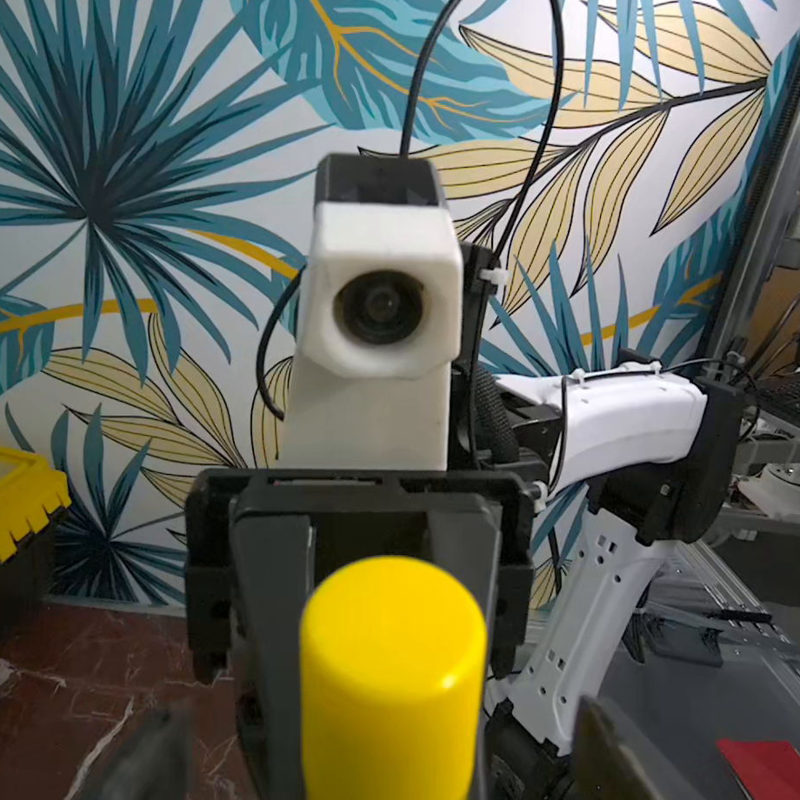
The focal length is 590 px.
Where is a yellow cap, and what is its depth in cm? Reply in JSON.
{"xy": [395, 622], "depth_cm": 7.9}
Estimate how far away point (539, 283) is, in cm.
71.4
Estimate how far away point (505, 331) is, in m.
0.73
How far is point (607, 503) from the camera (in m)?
0.47
